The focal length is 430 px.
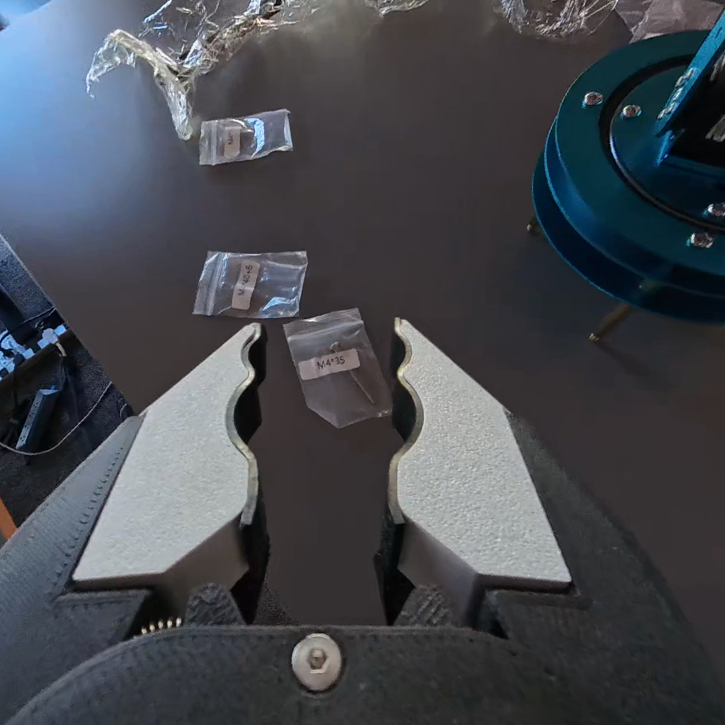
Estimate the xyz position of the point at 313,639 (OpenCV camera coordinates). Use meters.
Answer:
(-0.006, 0.034, 0.052)

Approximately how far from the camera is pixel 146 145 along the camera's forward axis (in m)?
0.281

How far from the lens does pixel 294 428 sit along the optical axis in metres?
0.206

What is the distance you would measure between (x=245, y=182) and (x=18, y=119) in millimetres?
194

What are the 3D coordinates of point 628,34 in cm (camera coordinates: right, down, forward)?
(17.4, -21.8, 29.9)

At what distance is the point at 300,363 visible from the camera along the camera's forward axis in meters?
0.214

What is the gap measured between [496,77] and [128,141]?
9.89 inches

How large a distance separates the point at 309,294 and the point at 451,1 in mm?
263

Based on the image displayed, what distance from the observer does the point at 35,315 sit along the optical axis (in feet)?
4.741

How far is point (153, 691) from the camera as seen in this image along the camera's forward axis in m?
0.046

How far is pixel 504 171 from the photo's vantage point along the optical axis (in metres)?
0.260

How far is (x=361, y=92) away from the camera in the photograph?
0.291 metres

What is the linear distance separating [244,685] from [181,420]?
0.181 ft

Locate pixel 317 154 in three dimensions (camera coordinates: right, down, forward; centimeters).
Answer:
(-3.0, -13.4, 27.2)

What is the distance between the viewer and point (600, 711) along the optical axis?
0.048 m

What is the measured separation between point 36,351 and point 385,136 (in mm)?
1541

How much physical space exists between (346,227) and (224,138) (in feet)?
0.370

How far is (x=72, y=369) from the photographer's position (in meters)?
1.377
